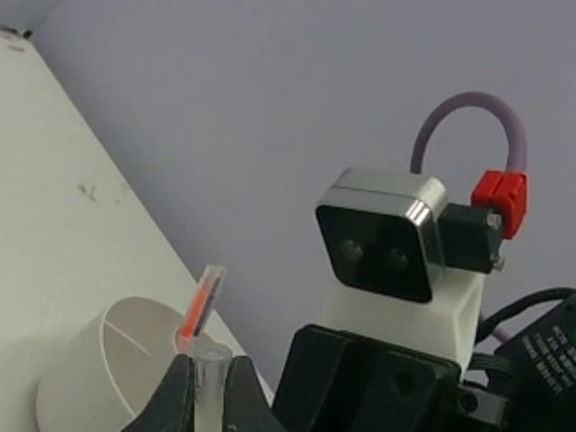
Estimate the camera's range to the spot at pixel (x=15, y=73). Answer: 0.834 metres
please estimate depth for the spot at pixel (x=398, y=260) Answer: 0.241 metres
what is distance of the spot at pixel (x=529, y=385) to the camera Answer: 0.285 metres
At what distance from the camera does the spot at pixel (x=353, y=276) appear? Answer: 0.255 metres
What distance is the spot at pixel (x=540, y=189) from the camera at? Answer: 0.750 metres
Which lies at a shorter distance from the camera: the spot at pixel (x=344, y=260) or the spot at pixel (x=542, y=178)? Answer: The spot at pixel (x=344, y=260)
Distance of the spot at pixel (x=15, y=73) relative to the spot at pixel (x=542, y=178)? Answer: 0.601 metres
